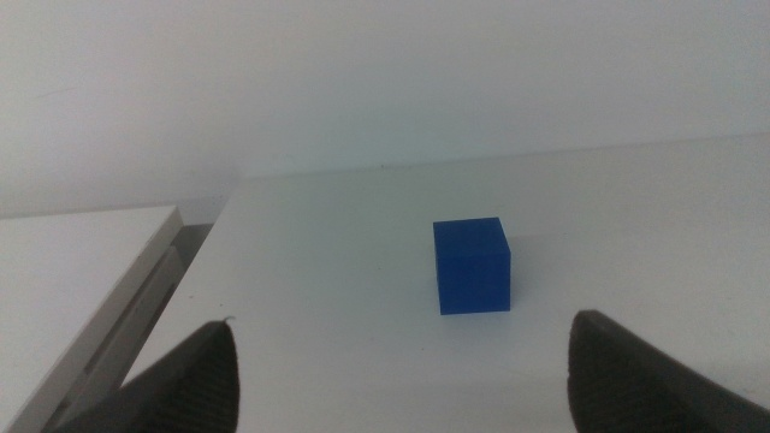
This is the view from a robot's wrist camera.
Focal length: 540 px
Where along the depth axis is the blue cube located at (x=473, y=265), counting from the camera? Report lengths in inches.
14.7
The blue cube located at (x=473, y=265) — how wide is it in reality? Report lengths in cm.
5.0
